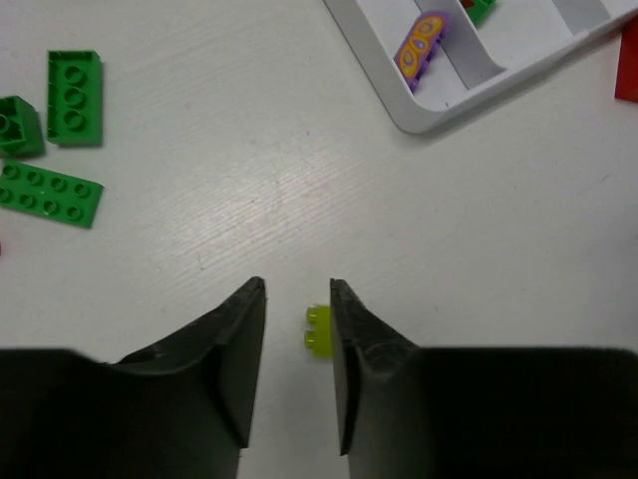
Between the yellow-green lego located at (317, 339) and the green brick located at (65, 199), the one farther from the gripper's fingertips is the green brick.
The correct sideways move for the gripper to line up with the purple lego located at (415, 54) is to the right.
In image terms, the vertical direction the yellow-green lego located at (317, 339) must move to reach the purple lego located at (415, 54) is up.
